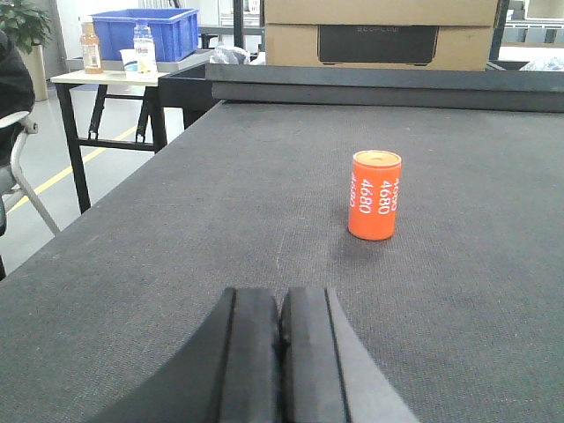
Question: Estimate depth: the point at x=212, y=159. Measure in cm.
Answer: 65.2 cm

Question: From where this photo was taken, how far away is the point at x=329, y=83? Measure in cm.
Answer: 92.5 cm

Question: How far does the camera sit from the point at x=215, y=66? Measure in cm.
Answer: 94.7 cm

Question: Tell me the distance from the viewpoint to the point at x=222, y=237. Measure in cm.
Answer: 43.4 cm

